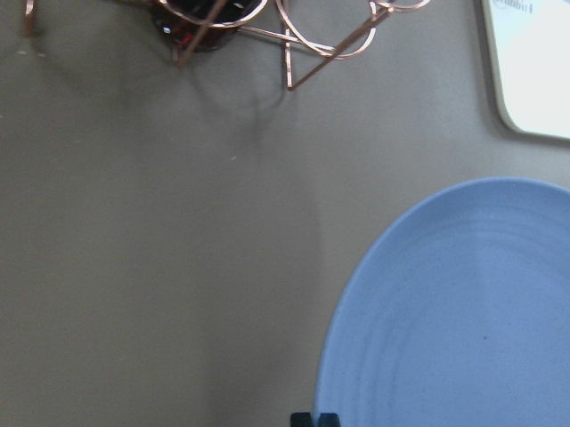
Is the spot at pixel (392, 239) nearer the camera than the spot at pixel (266, 183) is?
Yes
Does the camera see the spot at pixel (68, 282) from a shorter distance than the spot at pixel (209, 308)?
Yes
I'd like the distance from the camera to the spot at pixel (100, 184).
Roughly 25 cm
How far from the camera would you say the spot at pixel (20, 308) is?
Roughly 22 cm
Please tell me the depth of the spot at pixel (45, 390) as seen from the camera.
Roughly 22 cm
Determine the distance from the spot at pixel (209, 308) to the spot at pixel (20, 308).
Roughly 11 cm
